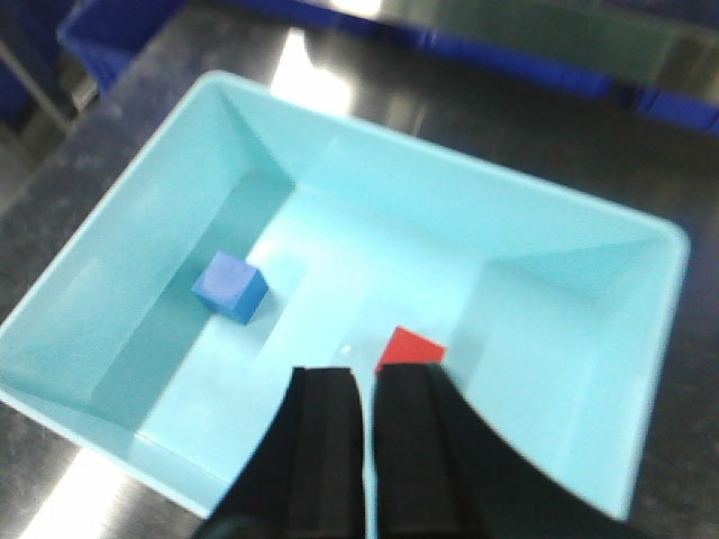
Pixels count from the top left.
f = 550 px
The camera is separated from pixel (470,384) by 37.3 centimeters.
The camera is separated from pixel (579,298) by 39.9 centimeters.
The camera is separated from pixel (640,218) by 31.7 centimeters.
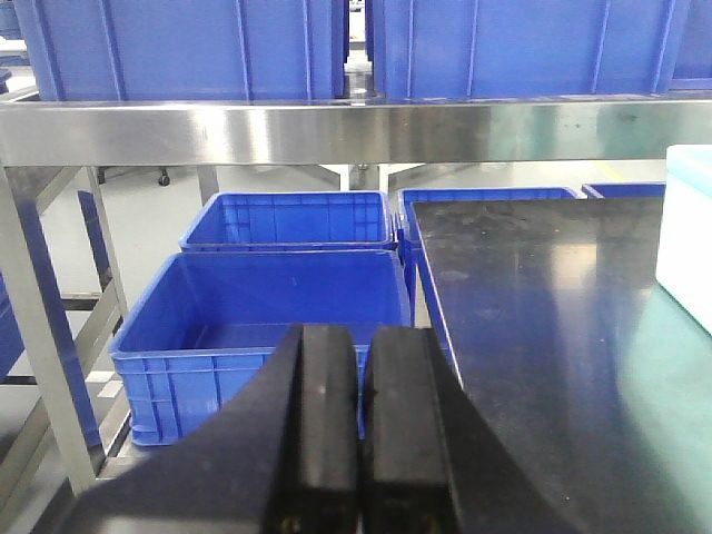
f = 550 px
The camera is separated from pixel (397,145) by 57.1 centimeters.
The camera is separated from pixel (220,292) by 113.1 centimeters.
The camera is separated from pixel (666,245) by 40.3 centimeters.
